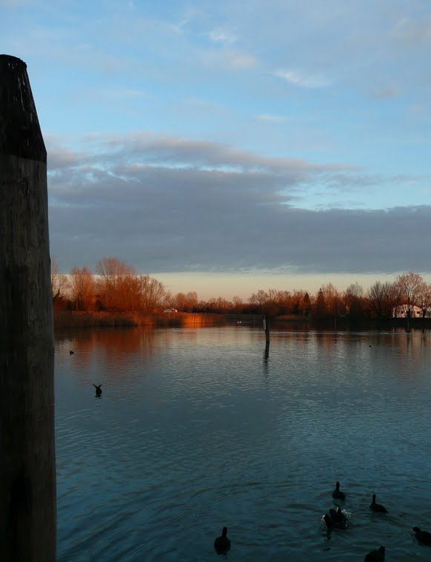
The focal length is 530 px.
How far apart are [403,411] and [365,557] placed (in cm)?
1348

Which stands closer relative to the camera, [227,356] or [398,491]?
[398,491]

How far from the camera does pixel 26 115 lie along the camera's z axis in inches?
152

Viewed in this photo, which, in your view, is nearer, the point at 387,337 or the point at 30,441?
the point at 30,441

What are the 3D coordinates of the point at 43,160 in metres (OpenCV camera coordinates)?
(-1.23, -0.86, 3.93)

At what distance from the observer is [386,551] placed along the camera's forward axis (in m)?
8.52

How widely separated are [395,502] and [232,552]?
13.4 ft

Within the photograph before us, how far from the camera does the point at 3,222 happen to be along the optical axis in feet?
12.0

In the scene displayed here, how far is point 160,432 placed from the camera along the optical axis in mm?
17098

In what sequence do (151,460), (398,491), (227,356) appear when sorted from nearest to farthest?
(398,491) → (151,460) → (227,356)

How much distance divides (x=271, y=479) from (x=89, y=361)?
94.1 feet

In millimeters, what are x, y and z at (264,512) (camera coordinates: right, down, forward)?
(956, 4534, 10186)

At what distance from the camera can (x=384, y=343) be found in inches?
2452

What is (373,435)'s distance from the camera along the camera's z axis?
16.7 meters

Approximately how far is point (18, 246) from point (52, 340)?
2.36ft

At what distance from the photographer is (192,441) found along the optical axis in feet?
52.3

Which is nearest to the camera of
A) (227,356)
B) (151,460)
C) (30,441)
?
(30,441)

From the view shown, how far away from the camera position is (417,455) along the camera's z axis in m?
14.3

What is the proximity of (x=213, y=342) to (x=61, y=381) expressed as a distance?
35978mm

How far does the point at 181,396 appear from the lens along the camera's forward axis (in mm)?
24195

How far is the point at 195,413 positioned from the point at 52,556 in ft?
55.1

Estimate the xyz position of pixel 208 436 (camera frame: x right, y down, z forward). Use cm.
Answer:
(-21, 492, 1658)

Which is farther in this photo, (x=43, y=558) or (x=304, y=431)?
(x=304, y=431)
